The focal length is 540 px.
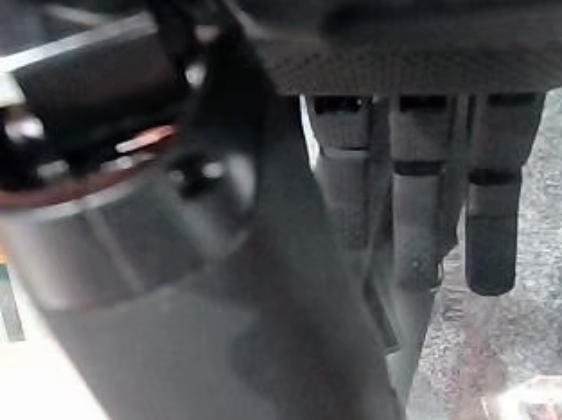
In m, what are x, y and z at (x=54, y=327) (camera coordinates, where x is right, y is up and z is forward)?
(-0.029, -0.016, 0.077)

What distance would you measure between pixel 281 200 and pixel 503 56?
3.7 cm

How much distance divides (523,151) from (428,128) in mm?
25

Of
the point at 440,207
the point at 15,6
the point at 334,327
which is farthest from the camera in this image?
the point at 440,207

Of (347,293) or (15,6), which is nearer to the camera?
(15,6)

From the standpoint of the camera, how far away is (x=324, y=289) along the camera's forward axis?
3.30 inches

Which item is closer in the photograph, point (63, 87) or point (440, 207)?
point (63, 87)

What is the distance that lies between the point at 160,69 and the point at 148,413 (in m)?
0.048

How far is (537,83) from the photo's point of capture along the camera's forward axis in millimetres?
78

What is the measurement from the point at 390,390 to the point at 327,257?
0.035 m

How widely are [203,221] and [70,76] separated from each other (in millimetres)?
21

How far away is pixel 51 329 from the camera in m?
0.078

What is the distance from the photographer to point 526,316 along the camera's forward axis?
53.2 centimetres

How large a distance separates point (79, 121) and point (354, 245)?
85 millimetres

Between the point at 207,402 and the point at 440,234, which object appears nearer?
the point at 207,402

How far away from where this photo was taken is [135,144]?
0.070m

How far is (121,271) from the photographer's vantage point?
2.68 inches

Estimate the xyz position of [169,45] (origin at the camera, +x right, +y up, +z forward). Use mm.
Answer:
(-12, 18, 65)

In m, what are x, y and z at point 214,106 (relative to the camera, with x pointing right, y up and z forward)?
(-0.008, 0.012, 0.069)

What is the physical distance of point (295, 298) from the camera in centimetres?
8.0

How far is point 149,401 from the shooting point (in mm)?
80

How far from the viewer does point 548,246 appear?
0.515 meters

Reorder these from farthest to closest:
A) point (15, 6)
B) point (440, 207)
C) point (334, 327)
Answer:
point (440, 207), point (334, 327), point (15, 6)
